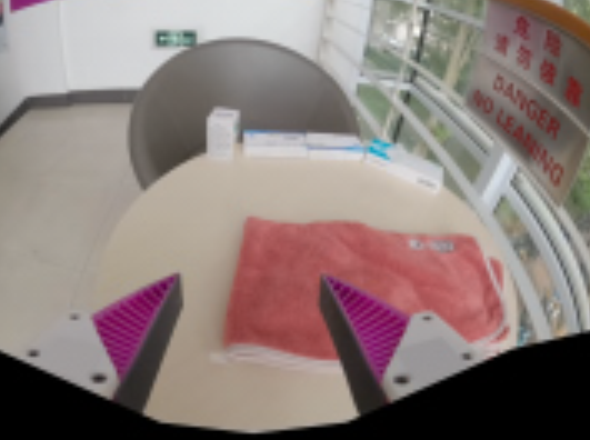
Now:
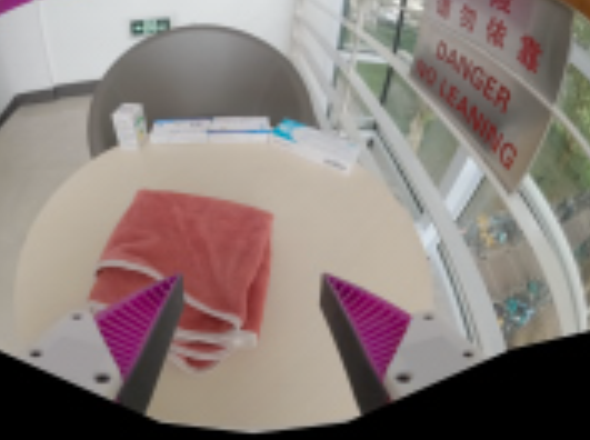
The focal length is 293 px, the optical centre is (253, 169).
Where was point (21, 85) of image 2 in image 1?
[33, 87]
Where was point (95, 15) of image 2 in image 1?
[118, 21]
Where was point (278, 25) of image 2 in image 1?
[305, 45]
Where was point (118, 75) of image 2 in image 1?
[162, 82]
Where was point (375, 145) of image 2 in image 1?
hidden
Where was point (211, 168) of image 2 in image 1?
[319, 183]
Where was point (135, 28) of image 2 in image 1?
[159, 38]
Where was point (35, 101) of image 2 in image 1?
[46, 105]
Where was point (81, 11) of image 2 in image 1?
[104, 16]
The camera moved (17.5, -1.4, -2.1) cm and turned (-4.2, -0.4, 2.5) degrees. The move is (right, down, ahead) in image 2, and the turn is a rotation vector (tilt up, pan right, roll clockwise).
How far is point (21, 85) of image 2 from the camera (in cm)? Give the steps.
Same point in image 1: (33, 87)
Lens distortion: too large to triangulate
Estimated depth: about 215.6 cm
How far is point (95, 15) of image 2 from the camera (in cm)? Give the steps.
Same point in image 1: (118, 21)
Lens distortion: too large to triangulate
Estimated depth: about 189.4 cm
